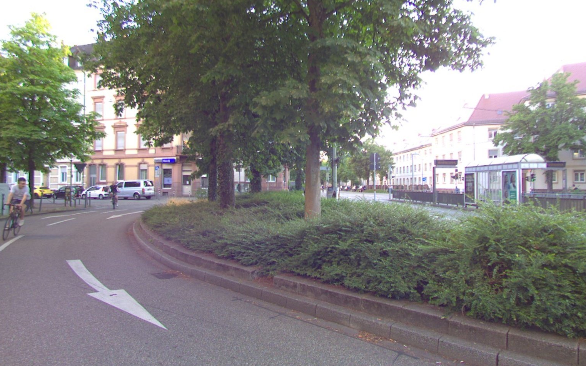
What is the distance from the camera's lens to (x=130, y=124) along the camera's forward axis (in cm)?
4448

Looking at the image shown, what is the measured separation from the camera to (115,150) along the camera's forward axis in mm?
45116

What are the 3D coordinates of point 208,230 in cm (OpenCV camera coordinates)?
(-180, 99, 814)

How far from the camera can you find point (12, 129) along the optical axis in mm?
22826

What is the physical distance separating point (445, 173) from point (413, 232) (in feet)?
203

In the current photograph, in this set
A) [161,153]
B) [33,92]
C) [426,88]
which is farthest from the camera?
[161,153]

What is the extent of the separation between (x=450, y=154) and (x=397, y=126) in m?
56.9

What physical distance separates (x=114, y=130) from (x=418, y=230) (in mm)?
46676

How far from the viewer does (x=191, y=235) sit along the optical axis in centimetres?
804

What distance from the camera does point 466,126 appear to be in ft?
182

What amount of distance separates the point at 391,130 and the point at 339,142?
158 cm

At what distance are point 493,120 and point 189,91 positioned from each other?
54.2 metres

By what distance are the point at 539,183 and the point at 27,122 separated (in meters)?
57.3

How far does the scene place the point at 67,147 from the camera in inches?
909

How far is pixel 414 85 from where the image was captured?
10.0m

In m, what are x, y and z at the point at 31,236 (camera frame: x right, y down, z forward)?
(-7.83, 1.55, 11.44)

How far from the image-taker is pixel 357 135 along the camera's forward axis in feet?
27.0

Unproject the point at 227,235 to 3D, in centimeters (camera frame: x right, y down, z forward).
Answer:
(-132, 101, 768)

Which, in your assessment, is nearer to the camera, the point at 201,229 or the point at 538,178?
the point at 201,229

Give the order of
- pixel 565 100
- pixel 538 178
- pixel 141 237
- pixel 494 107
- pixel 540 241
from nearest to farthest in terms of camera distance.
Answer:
pixel 540 241, pixel 141 237, pixel 565 100, pixel 538 178, pixel 494 107

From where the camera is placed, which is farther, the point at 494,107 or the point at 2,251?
the point at 494,107

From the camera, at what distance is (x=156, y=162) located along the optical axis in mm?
40113

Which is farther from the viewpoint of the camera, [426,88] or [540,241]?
[426,88]
